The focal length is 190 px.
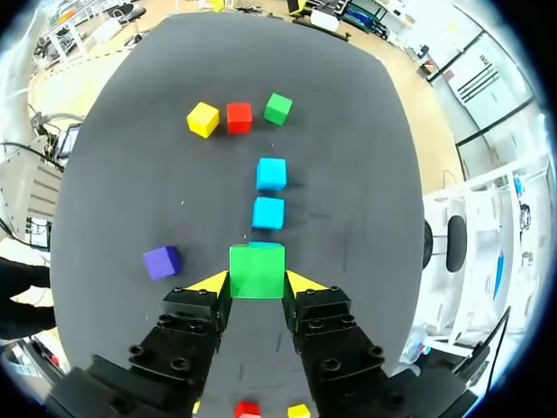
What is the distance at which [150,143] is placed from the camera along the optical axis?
205 millimetres

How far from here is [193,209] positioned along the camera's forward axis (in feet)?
0.686

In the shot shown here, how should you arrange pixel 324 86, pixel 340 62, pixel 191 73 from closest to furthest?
pixel 191 73
pixel 324 86
pixel 340 62

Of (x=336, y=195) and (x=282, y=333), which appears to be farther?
(x=336, y=195)

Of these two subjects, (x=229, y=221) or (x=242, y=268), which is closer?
(x=242, y=268)

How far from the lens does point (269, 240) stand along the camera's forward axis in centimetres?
22.7

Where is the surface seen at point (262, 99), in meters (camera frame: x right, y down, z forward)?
(-0.022, -0.170, 0.260)

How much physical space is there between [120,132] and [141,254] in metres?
0.184

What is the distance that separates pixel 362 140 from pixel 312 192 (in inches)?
5.85

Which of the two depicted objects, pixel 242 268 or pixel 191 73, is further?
pixel 191 73

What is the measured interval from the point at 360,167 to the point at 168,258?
298 mm

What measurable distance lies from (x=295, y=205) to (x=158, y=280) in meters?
0.196

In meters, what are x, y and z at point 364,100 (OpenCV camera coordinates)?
(0.187, -0.226, 0.325)

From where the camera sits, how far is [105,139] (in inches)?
7.25

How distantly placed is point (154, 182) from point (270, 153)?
0.157 meters

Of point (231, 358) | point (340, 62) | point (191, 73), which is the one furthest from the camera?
point (340, 62)

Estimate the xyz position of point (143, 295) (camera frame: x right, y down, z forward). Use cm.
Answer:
(-16.3, 10.9, 17.4)

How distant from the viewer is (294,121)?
267mm

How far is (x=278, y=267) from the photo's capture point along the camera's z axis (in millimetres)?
100

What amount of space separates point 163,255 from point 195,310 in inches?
5.32

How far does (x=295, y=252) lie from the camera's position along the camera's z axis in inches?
9.17

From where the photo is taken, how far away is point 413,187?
317 millimetres

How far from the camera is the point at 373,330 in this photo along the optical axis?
0.807 feet
